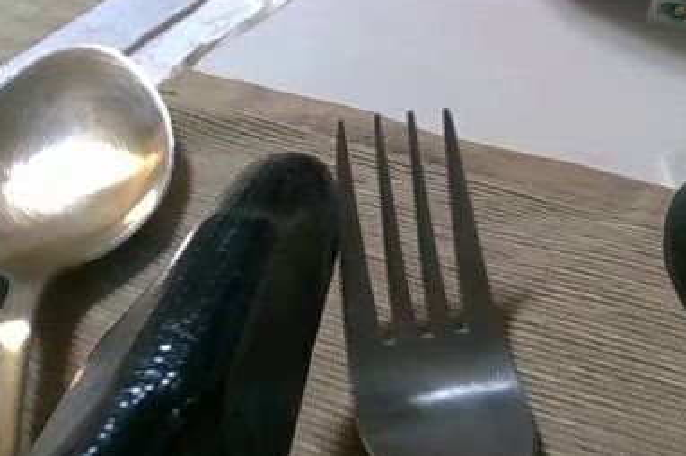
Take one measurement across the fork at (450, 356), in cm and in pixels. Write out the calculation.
True size: about 2.6 cm
Edge pixels: (351, 383), (507, 341)
Size in pixels = sqrt((507 - 351)^2 + (383 - 341)^2) = 162 px
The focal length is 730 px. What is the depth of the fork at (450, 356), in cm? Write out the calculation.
Depth = focal length * true size / size in pixels = 730 * 2.6 / 162 = 11.7 cm
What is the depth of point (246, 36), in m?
0.198
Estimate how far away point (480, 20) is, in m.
0.214
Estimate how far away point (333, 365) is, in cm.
11.3
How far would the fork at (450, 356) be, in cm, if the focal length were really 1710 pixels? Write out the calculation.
Depth = focal length * true size / size in pixels = 1710 * 2.6 / 162 = 27.4 cm
